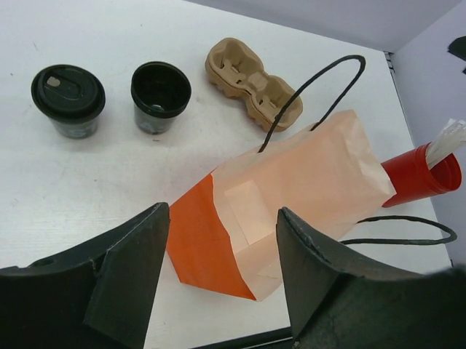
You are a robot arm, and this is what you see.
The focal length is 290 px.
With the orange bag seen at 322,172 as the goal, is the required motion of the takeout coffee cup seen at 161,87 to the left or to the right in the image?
right

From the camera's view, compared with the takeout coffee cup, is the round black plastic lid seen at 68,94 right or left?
left

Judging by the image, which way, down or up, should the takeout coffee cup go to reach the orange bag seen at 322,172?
down

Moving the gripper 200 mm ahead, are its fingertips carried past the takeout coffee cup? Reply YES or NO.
NO

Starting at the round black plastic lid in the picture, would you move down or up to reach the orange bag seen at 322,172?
down

